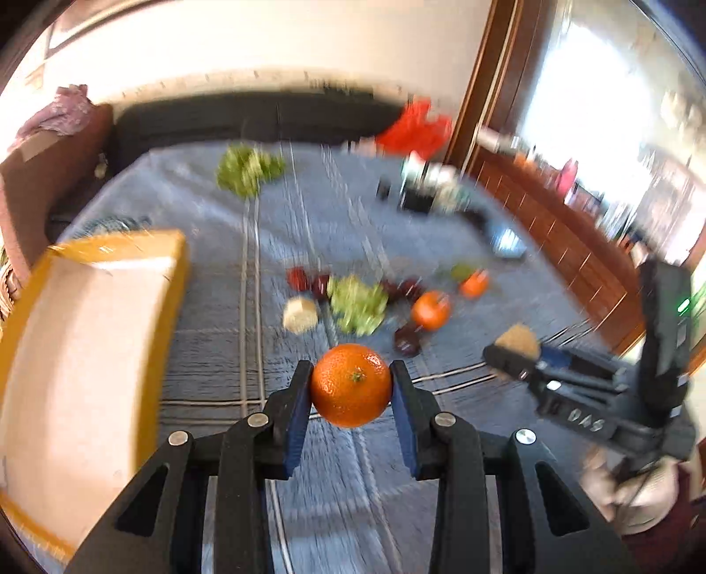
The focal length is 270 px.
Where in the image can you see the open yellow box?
[88,353]

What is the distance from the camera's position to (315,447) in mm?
173

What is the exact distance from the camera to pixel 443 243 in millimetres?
398

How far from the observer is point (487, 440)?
67 mm

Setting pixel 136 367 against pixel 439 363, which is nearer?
pixel 136 367

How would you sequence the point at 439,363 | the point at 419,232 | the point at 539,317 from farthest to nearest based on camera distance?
1. the point at 419,232
2. the point at 539,317
3. the point at 439,363

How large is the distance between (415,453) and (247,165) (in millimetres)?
521

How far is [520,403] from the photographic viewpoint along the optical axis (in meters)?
0.22

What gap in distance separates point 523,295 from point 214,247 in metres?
0.43

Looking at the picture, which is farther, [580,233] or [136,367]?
[580,233]

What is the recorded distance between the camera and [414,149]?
113.1 cm

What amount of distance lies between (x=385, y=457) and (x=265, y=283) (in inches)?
7.93

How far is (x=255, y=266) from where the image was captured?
0.29 metres

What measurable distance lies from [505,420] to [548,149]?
143.1 cm

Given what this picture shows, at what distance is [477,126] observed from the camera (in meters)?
1.27

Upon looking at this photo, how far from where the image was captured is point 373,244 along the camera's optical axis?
0.35 metres

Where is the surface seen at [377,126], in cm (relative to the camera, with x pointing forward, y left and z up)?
(132.6, -14.4, 97.6)

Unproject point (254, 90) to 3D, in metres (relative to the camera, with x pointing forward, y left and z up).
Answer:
(1.095, 0.533, 1.131)
